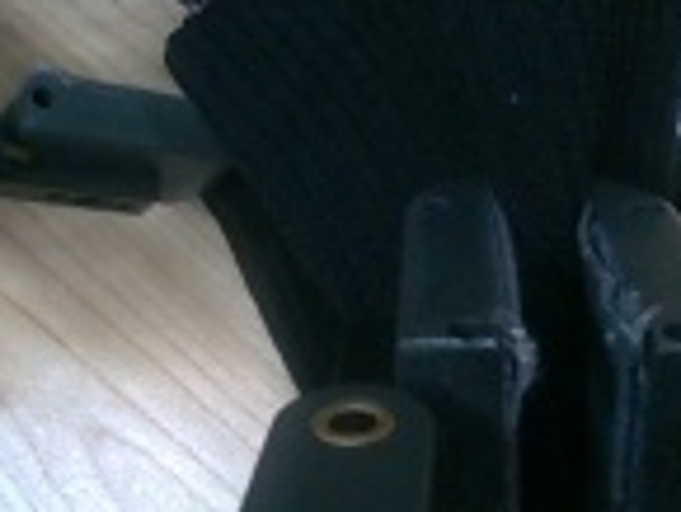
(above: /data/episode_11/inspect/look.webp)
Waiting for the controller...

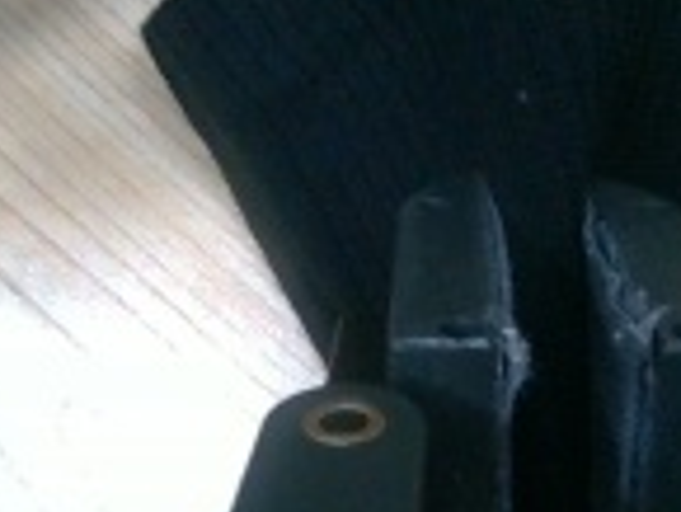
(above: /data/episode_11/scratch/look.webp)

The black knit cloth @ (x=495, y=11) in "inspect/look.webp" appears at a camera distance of 107 millimeters.
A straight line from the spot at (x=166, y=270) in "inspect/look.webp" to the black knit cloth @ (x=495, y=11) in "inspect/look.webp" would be 89 millimeters long.
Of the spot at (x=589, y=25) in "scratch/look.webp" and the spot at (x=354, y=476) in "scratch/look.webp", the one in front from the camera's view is the spot at (x=354, y=476) in "scratch/look.webp".
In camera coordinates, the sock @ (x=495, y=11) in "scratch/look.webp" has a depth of 108 millimeters.
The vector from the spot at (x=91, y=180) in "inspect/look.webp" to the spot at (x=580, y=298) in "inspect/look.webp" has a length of 83 millimeters.
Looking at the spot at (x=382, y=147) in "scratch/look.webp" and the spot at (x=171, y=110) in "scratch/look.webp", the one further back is the spot at (x=171, y=110) in "scratch/look.webp".
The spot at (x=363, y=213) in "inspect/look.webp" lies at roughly 113 millimeters from the camera.
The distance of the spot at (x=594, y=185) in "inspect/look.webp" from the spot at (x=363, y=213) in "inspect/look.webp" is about 25 millimeters.
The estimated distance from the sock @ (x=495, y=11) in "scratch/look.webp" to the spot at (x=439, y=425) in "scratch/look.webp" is 50 millimeters.
